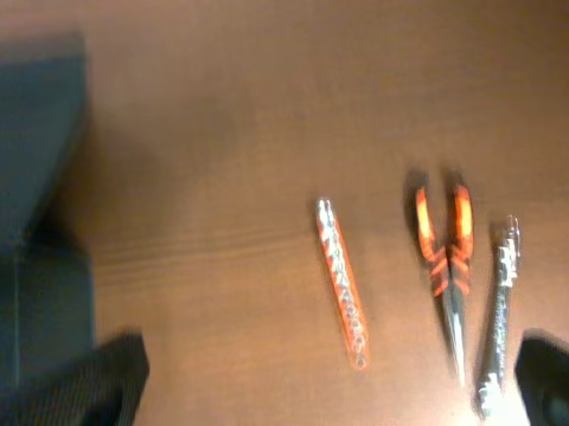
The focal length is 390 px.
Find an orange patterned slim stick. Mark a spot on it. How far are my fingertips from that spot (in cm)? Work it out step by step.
Where the fingertips would meet: at (329, 352), depth ≈ 9.5 cm
Orange patterned slim stick: at (343, 284), depth ≈ 34.4 cm
Ahead = object depth − fingertip depth = 34.4 − 9.5 = 24.9 cm
Right of the fingertips ≈ 1.1 cm
Down from the fingertips ≈ 3.0 cm
Distance = √(ahead² + right² + down²) = √(24.9² + 1.1² + 3.0²) = 25.1 cm
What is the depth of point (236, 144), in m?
0.375
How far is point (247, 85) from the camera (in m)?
0.389
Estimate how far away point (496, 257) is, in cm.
35.1
